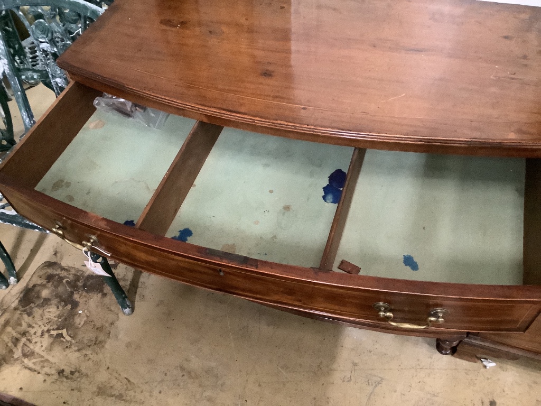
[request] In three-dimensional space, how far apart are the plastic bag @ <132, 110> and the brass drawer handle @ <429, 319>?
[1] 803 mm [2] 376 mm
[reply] 1
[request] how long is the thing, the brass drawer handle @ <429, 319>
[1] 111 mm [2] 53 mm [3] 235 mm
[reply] 1
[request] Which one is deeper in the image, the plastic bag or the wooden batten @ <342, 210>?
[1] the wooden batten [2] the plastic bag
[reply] 2
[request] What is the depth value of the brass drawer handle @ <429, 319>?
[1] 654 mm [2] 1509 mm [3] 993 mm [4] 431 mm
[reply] 3
